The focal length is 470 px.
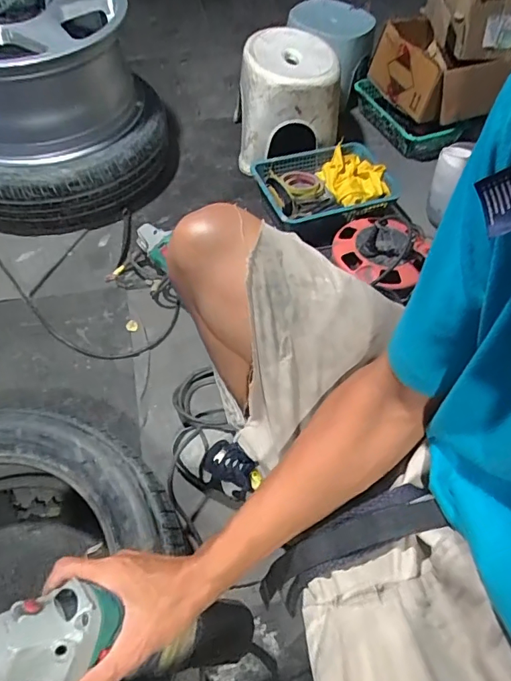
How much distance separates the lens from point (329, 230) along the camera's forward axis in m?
1.034

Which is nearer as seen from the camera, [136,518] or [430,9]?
[136,518]

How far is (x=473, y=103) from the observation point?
1.189 m

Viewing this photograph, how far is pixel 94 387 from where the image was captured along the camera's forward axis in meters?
0.880

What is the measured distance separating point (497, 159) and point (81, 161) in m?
0.970

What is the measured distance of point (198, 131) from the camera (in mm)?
1308

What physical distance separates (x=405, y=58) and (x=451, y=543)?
3.917 feet

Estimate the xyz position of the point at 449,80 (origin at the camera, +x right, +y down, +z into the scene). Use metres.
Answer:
(0.465, -0.624, 1.137)

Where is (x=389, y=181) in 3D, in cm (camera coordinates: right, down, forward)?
(31.2, -36.9, 109.9)

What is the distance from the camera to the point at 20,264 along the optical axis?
105.2 cm

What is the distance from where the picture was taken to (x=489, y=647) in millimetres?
315

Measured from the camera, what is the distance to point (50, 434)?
2.126ft

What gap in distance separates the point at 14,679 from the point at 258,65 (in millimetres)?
1152

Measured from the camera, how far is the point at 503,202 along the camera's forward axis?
0.235 meters

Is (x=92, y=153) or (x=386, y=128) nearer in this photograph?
(x=92, y=153)

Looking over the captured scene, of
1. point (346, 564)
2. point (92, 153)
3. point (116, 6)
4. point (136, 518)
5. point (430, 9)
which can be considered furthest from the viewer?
point (430, 9)

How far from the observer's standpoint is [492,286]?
27.7cm

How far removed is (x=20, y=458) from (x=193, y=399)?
11.00 inches

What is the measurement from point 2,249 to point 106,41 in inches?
19.72

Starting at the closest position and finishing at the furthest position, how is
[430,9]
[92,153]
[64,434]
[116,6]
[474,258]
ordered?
[474,258] < [64,434] < [116,6] < [92,153] < [430,9]

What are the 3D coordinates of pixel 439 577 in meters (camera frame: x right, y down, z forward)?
(0.144, 0.186, 0.359)

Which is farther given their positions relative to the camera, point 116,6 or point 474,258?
point 116,6

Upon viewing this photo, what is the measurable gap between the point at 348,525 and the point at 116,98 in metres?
1.005
